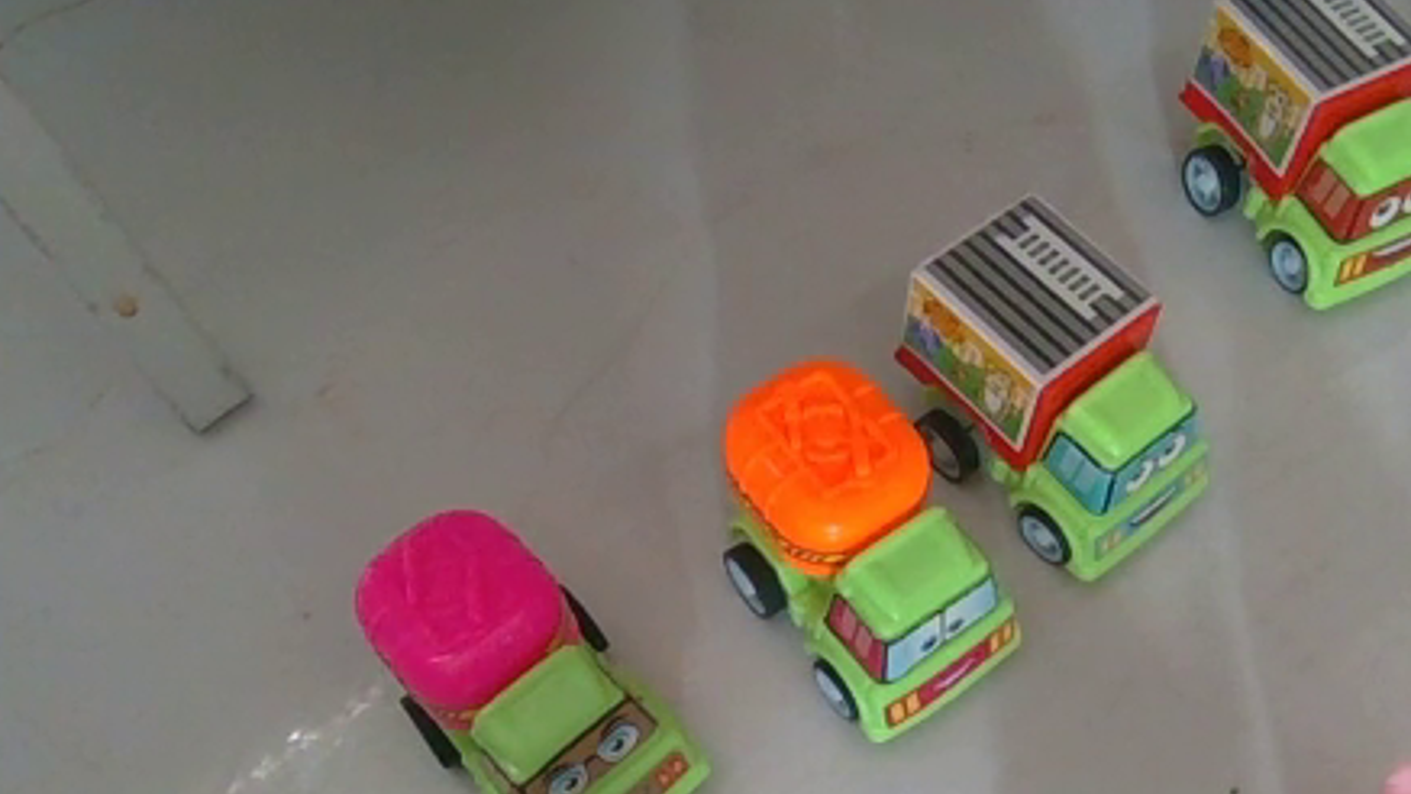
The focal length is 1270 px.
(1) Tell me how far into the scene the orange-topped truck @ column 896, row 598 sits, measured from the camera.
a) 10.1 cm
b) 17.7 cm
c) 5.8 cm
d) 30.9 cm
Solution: b) 17.7 cm
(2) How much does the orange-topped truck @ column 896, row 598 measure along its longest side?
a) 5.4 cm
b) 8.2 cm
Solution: a) 5.4 cm
